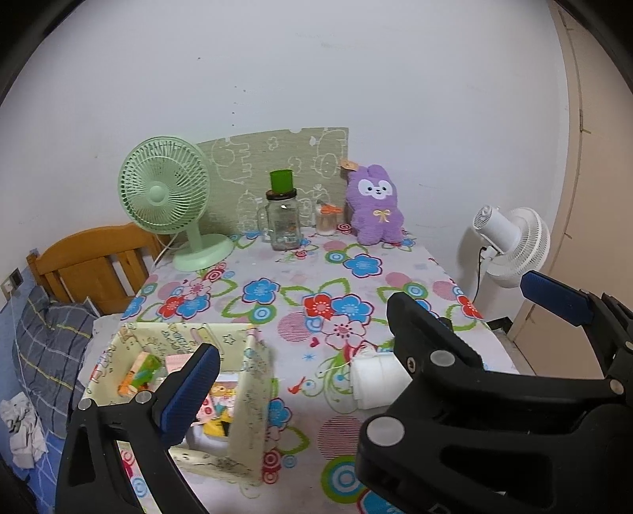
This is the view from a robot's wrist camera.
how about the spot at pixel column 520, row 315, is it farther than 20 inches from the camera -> yes
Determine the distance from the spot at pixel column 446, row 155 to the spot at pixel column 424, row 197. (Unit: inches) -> 6.4 inches
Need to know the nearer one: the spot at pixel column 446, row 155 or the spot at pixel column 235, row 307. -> That's the spot at pixel column 235, row 307.
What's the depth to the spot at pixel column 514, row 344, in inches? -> The camera is 42.0 inches from the spot at pixel column 514, row 344.
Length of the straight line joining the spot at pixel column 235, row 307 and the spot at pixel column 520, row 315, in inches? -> ~57.4 inches
